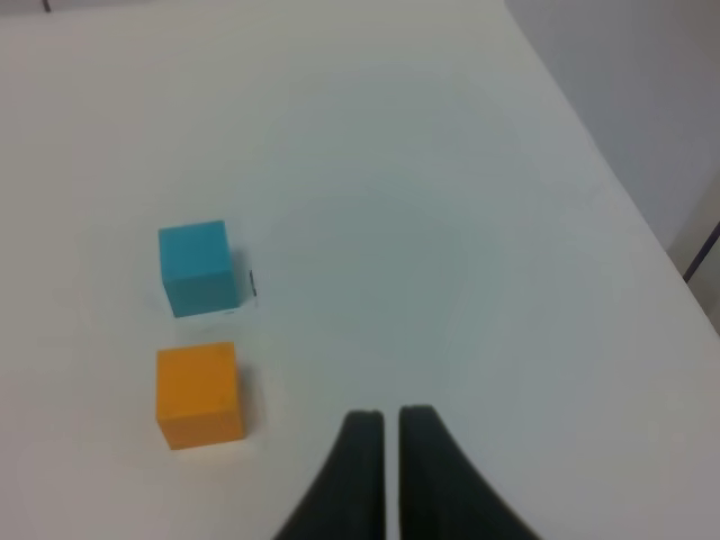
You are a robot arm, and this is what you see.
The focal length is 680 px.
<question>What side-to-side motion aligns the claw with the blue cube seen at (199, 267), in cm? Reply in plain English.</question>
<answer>Centering the tool tip on the blue cube seen at (199, 267) calls for a sideways translation of 9.0 centimeters left.</answer>
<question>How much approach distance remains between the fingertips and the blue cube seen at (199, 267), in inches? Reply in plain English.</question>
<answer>For the fingertips to be even with the blue cube seen at (199, 267), the arm must advance 10.8 inches.</answer>
